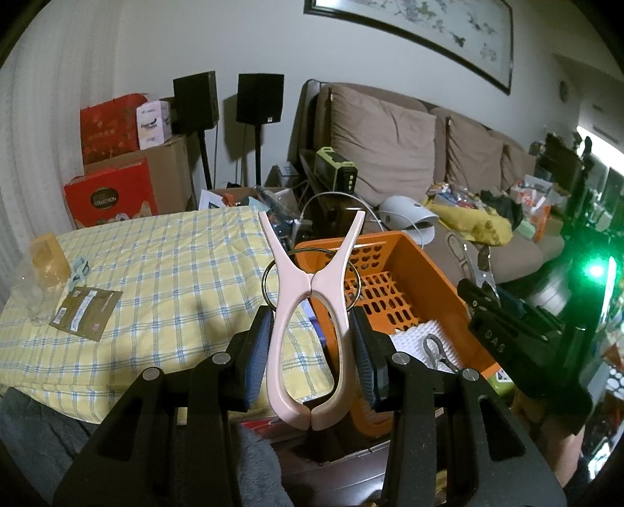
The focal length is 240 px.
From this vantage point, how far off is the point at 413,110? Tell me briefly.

Depth: 92.6 centimeters.

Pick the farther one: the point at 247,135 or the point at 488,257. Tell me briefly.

I'd go with the point at 247,135.

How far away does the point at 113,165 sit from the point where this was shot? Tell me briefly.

54.9 centimeters from the camera.

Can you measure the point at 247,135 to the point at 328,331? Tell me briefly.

104.7 centimeters or so.

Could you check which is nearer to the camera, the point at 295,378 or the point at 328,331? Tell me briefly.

Pretty sure it's the point at 295,378.

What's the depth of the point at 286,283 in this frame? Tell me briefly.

Maybe 11.4 centimeters.

